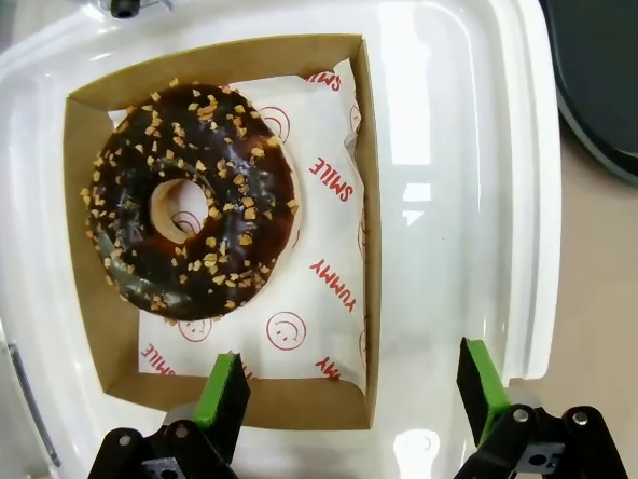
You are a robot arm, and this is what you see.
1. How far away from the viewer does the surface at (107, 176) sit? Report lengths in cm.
13.6 centimeters
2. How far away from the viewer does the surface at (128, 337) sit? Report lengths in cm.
17.5 centimeters
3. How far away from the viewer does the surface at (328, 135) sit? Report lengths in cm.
15.1 centimeters
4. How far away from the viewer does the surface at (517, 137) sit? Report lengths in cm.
12.6 centimeters
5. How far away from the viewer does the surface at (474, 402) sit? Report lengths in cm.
11.2 centimeters
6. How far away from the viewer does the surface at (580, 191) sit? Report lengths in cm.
14.2 centimeters
